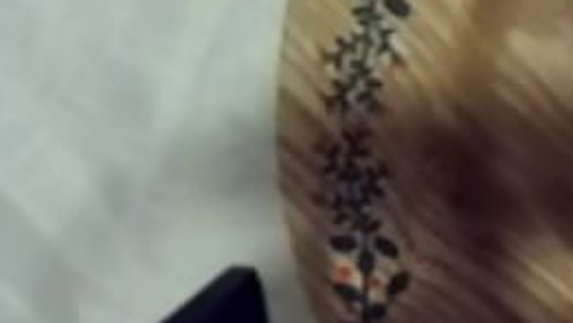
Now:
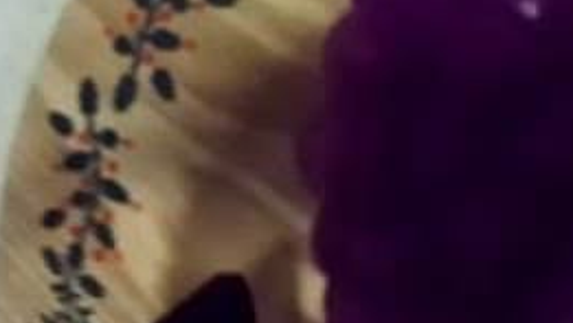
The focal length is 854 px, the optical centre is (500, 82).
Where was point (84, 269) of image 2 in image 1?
out of view
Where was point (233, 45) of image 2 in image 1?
out of view
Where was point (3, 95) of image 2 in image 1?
out of view
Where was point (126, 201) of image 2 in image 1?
out of view
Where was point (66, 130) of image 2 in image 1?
out of view
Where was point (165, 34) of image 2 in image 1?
out of view
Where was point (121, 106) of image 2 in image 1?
out of view
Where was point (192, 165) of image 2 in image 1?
out of view
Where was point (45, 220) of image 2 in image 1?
out of view
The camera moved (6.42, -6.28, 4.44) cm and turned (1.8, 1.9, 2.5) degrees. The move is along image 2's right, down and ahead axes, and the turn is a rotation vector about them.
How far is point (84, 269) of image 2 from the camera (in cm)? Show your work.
Match in image 1: out of view, so can't triangulate
Depth ≈ 18.9 cm
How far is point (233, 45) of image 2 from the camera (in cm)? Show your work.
Match in image 1: out of view, so can't triangulate
Depth ≈ 18.1 cm
